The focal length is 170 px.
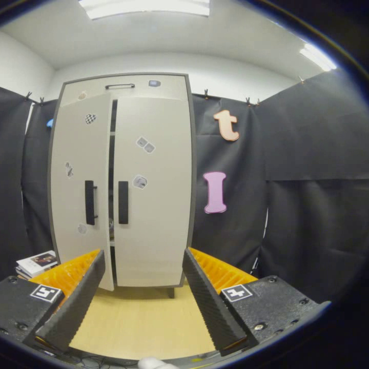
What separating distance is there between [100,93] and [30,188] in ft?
2.953

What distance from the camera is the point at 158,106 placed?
493mm

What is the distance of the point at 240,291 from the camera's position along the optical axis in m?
0.072

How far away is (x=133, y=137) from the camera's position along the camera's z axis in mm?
469

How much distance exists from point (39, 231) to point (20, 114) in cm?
102.5

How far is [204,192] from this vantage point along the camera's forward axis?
114.8cm

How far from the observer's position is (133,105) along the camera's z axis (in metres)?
0.464

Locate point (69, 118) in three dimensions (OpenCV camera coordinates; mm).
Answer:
(-380, -273, 426)

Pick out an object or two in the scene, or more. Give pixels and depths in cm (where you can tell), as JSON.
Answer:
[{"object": "wooden table", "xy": [139, 323]}, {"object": "shoe cabinet", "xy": [120, 180], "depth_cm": 46.2}]

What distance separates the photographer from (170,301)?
1.871 ft

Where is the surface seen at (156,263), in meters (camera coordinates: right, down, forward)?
(-0.084, 0.313, 0.510)

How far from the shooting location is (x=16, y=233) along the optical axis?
61.1 cm

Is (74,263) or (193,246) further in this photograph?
(193,246)

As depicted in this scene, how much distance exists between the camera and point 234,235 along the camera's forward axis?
117.5 centimetres

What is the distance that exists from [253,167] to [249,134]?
11.34 inches

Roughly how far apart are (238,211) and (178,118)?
2.988 feet

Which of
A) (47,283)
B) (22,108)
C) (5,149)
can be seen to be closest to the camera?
(47,283)

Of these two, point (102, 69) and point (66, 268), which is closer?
point (66, 268)
